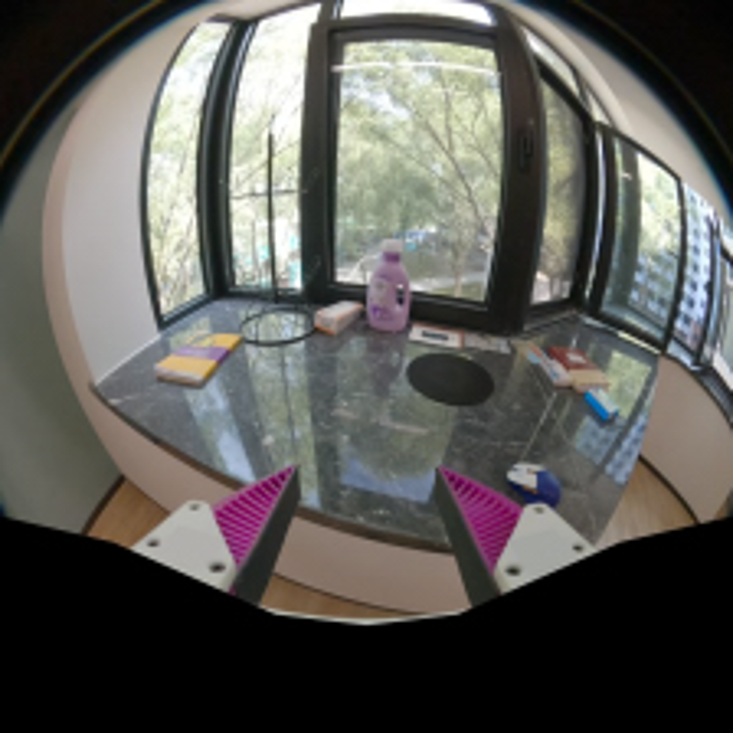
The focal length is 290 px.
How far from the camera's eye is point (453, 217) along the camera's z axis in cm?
77.2

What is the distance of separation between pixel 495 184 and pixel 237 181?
3.109 feet

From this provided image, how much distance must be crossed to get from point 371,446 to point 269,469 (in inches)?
6.94

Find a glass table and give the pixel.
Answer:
(328, 410)

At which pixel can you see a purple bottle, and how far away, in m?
[387, 296], 0.811 m

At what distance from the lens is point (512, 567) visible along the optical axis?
6.3 centimetres

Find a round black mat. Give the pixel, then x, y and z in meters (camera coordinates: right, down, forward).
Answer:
(449,377), at (0.199, 0.030, 0.669)

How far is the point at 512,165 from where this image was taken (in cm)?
57.6

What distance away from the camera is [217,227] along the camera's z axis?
3.151 ft

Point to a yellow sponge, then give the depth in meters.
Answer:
(191, 368), 0.625 meters

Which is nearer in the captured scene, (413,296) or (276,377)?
(276,377)

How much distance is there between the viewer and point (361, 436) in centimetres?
50.1

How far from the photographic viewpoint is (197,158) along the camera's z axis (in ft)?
2.42

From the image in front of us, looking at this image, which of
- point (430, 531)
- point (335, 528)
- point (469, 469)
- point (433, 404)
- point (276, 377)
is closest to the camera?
point (430, 531)

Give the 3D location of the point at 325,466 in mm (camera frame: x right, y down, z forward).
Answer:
(-67, 162, 440)

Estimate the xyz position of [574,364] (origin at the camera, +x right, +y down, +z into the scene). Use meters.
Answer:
(0.619, -0.002, 0.690)

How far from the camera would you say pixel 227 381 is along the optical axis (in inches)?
24.48

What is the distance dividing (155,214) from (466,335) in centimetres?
114.8

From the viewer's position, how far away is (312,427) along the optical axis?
516 millimetres

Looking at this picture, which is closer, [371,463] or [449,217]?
[371,463]

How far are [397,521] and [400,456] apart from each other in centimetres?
12.6
